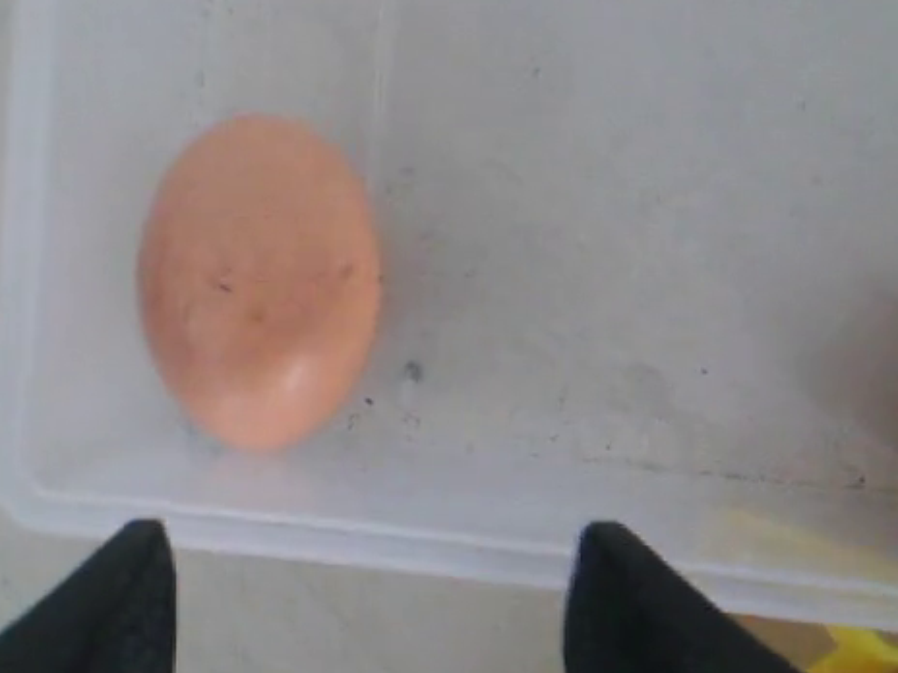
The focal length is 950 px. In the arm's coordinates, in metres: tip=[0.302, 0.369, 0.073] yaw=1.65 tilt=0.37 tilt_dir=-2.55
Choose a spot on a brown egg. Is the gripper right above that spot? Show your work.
Brown egg: at (260, 289)
Spot straight below the gripper: (441, 486)
Error right in the image: about -0.025 m
Error up in the image: about 0.038 m
Image right, in the arm's axes = (cos(yaw), sin(yaw)) = (cos(1.65), sin(1.65)) = (-0.079, 0.997)
Image up, in the arm's axes = (-sin(yaw), cos(yaw)) = (-0.997, -0.079)
Move = error right * image right + error up * image up = -0.025 * (-0.079, 0.997) + 0.038 * (-0.997, -0.079) = (-0.036, -0.028) m
Target = tip + move = (0.302, 0.369) + (-0.036, -0.028) = (0.266, 0.341) m
Length of the move = sqrt((-0.036)^2 + (-0.028)^2) = 0.046 m
Lined up (within 0.02 m)? 0.046 >= 0.02, so no
